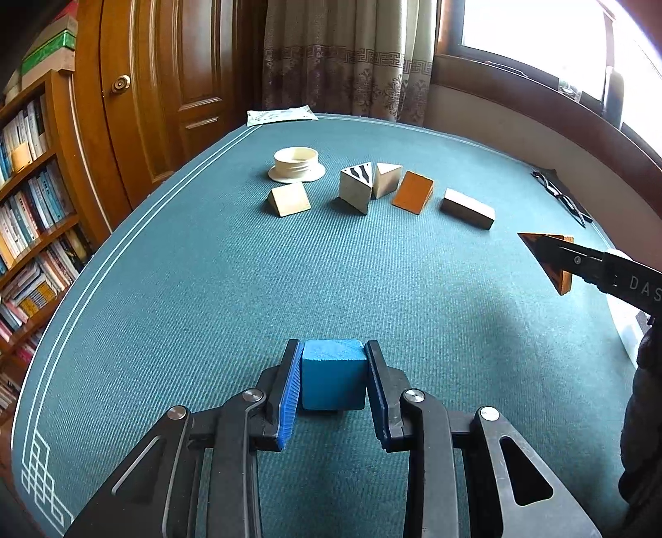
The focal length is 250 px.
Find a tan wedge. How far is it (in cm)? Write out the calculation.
Position in the image: (289, 200)
Edge pixels: (270, 204), (306, 195)
Size in the image = √((306 − 270)² + (204 − 195)²) = 37 px
Actual size ≈ 3.4 cm
Depth = focal length × actual size ÷ size in the image = 250 × 3.4 ÷ 37 = 23.0 cm
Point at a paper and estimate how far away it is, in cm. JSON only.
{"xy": [281, 116], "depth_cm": 44.9}
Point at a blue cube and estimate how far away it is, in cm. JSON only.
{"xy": [333, 372], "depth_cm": 10.3}
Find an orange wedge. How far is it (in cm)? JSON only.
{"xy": [412, 192], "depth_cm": 23.0}
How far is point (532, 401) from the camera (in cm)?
11.1
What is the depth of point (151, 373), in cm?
11.5
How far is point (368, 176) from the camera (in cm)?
21.4
